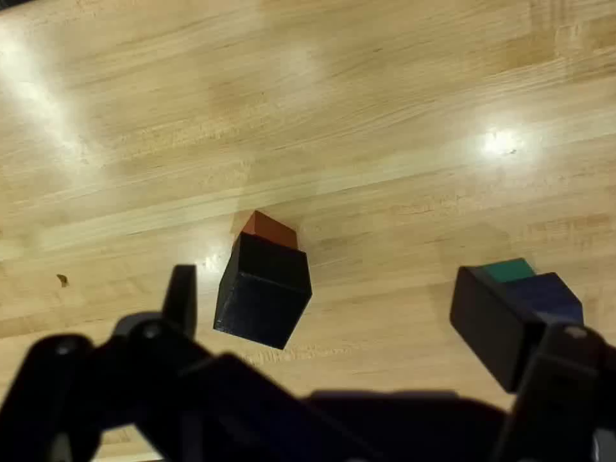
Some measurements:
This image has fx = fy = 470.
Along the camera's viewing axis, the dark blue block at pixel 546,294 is 427 mm out.
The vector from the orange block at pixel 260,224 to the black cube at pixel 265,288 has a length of 94 mm.
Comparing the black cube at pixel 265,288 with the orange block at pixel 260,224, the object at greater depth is the orange block.
